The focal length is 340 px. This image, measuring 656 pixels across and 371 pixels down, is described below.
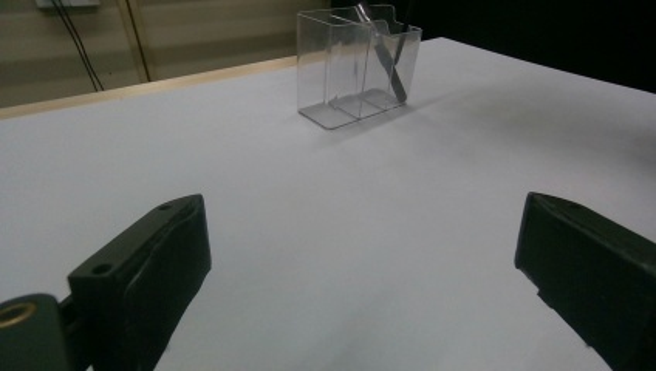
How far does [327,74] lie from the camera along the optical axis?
0.31m

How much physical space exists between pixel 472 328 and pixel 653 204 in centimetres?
22.2

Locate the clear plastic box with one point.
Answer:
(351, 70)

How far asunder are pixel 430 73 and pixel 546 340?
0.41m

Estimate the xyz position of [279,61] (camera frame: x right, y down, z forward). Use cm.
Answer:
(-8.2, -21.5, 57.6)

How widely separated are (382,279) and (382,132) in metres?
0.19

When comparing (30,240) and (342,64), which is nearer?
(30,240)

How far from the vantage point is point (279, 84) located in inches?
16.97

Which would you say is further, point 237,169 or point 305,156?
point 305,156

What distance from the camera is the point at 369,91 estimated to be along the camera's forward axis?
1.134 feet

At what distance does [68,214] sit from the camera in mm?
225

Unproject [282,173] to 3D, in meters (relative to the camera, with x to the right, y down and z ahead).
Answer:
(-0.037, -0.009, 0.276)

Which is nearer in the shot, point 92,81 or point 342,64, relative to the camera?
point 342,64

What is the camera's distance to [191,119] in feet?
1.12

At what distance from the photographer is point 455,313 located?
182 millimetres

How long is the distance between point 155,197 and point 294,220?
105 millimetres

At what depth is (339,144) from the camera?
1.048 feet

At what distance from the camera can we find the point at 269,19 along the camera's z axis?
1.55 meters
